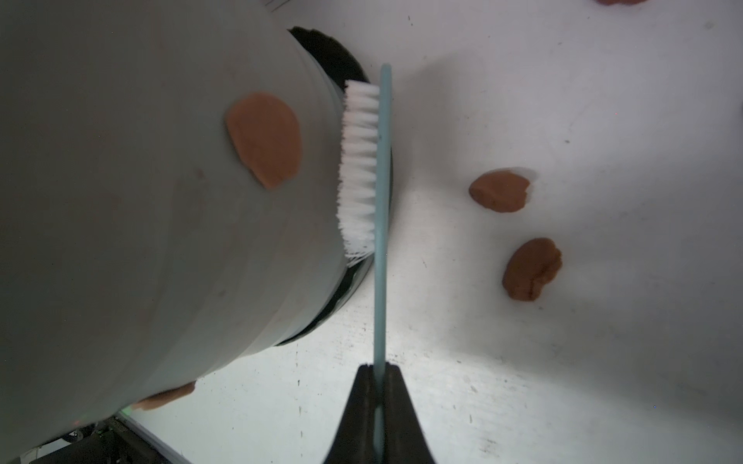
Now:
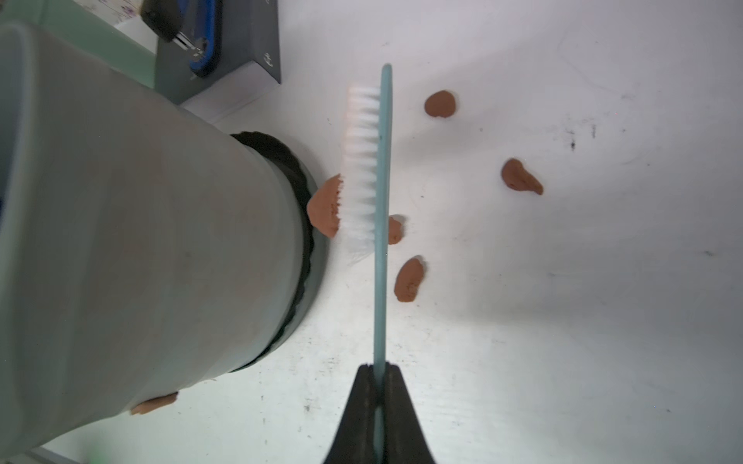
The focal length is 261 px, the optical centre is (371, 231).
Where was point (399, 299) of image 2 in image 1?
[511, 295]
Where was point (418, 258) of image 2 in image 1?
[548, 237]
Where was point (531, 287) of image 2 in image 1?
out of view
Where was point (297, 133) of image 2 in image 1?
[359, 40]
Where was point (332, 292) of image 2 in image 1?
[400, 270]
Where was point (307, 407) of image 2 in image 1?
hidden
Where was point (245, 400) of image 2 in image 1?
[277, 380]
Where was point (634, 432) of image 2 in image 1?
out of view
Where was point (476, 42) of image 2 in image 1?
out of view
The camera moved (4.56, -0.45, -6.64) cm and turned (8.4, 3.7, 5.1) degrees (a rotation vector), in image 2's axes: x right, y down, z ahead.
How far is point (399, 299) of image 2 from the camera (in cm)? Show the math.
Same point in image 1: (511, 295)
Lens distortion: small
Without the rotation = (511, 295) rotated by (-8.4, -3.7, -5.1) degrees = (502, 322)
Disparity in x = 502 − 399 = 103 px
Pixels from centre = 502 − 371 = 131 px
Depth = (focal length × move right − pixels from centre × move ahead) ÷ disparity = (261 × 4.56 − 131 × (-6.64)) ÷ 103 = (1190.16 − (-869.84)) ÷ 103 = 2060 ÷ 103 = 20.0 cm
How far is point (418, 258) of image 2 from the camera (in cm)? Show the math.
Same point in image 1: (548, 237)
Lens distortion: small
Without the rotation = (548, 237) rotated by (-8.4, -3.7, -5.1) degrees = (527, 260)
Disparity in x = 527 − 418 = 109 px
Pixels from centre = 527 − 371 = 156 px
Depth = (focal length × move right − pixels from centre × move ahead) ÷ disparity = (261 × 4.56 − 156 × (-6.64)) ÷ 109 = (1190.16 − (-1035.84)) ÷ 109 = 2226 ÷ 109 = 20.4 cm
